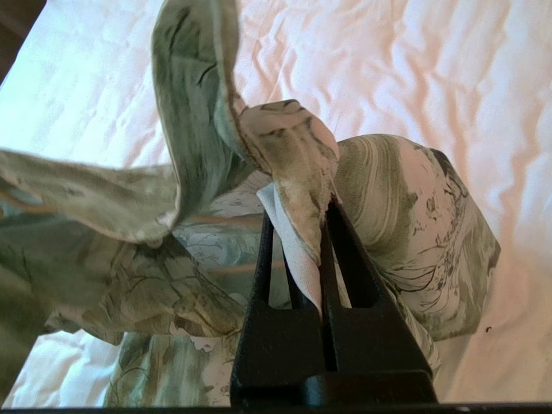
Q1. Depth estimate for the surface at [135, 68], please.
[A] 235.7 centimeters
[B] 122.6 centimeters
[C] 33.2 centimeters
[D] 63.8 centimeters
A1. [D]

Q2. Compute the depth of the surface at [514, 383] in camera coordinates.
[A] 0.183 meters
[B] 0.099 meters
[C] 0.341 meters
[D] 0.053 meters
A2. [C]

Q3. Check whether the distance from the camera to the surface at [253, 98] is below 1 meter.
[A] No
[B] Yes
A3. [B]

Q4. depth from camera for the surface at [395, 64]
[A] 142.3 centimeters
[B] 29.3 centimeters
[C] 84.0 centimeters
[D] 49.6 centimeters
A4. [D]

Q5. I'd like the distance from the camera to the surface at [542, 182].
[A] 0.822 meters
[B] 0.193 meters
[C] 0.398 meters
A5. [C]

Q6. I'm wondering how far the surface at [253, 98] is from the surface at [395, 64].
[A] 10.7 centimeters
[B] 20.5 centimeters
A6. [B]

